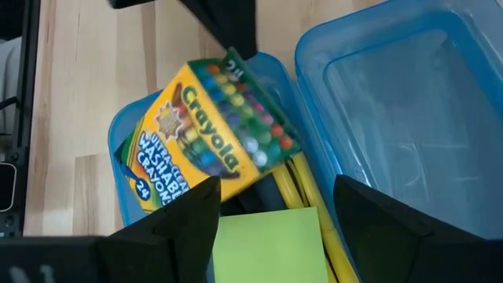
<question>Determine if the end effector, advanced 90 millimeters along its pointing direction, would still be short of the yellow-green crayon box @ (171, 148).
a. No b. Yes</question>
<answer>a</answer>
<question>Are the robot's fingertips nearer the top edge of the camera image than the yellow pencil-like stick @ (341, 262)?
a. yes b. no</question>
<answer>a</answer>
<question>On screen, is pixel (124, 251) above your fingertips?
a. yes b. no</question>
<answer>b</answer>
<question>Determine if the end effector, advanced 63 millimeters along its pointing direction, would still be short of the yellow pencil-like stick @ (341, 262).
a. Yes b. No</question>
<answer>b</answer>
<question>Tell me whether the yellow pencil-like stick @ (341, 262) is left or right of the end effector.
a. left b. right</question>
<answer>b</answer>
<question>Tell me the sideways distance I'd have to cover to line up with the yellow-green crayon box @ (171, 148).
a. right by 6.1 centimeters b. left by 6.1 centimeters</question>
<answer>b</answer>
